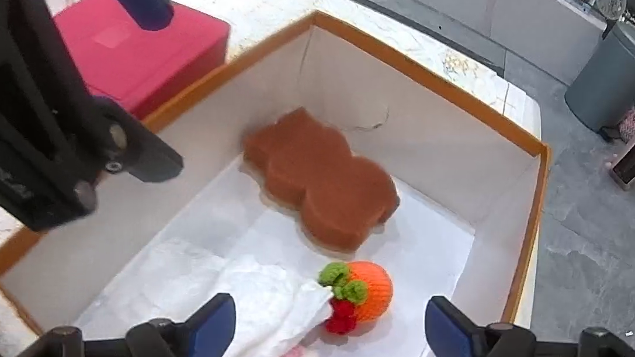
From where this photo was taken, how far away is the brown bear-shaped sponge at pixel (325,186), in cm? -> Around 33.7 cm
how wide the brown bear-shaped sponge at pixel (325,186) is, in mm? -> Around 75 mm
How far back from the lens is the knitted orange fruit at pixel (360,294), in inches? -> Around 10.7 in
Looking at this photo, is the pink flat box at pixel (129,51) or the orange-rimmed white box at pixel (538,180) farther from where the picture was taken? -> The orange-rimmed white box
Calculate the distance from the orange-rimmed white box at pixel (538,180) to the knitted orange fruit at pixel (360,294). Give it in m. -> Around 0.149 m
